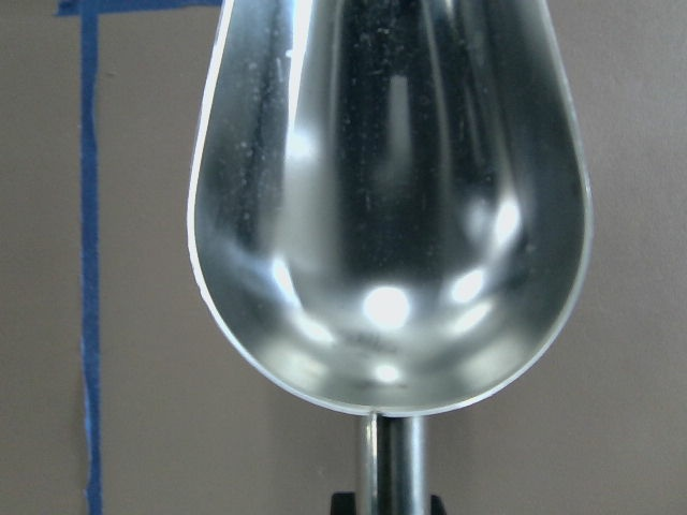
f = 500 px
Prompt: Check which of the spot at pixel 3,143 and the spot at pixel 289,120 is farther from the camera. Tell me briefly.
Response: the spot at pixel 3,143

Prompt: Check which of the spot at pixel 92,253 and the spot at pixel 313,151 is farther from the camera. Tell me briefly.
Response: the spot at pixel 92,253

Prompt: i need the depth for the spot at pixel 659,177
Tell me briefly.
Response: Close to 24.0cm.

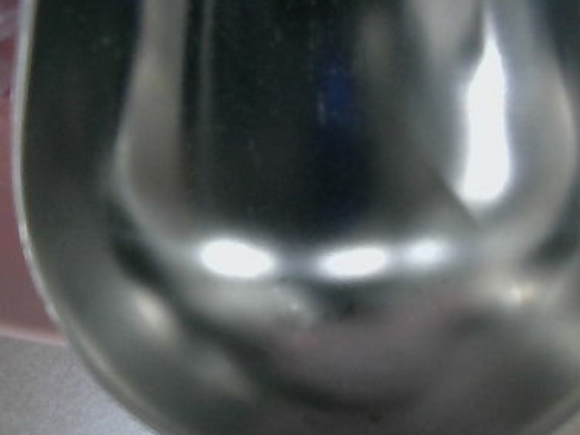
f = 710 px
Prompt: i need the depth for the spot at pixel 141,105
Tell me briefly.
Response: Close to 11.6cm.

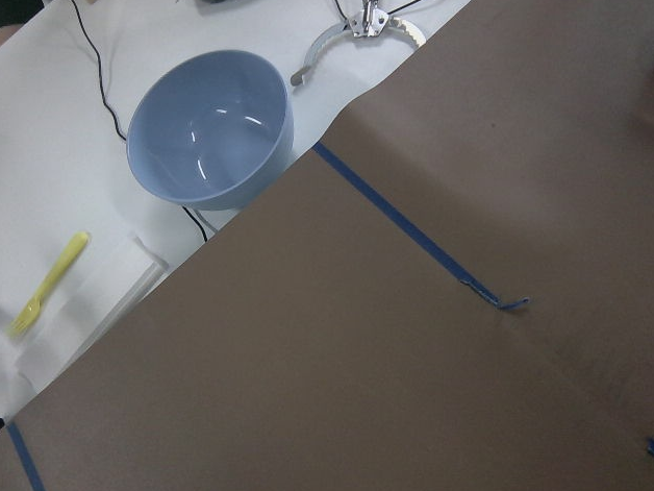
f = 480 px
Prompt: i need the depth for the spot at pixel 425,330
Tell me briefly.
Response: Close to 38.7cm.

